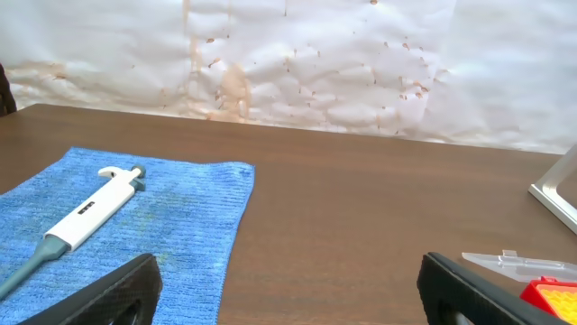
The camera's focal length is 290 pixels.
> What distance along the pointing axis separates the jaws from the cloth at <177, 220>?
7.8 in or so.
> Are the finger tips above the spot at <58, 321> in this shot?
Yes.
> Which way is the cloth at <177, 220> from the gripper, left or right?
Easy: left.
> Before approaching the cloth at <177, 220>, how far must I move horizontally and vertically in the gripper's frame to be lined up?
The gripper should go 5.4 in left and 5.5 in down.
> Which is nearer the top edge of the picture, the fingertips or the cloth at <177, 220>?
The cloth at <177, 220> is closer to the top edge than the fingertips.
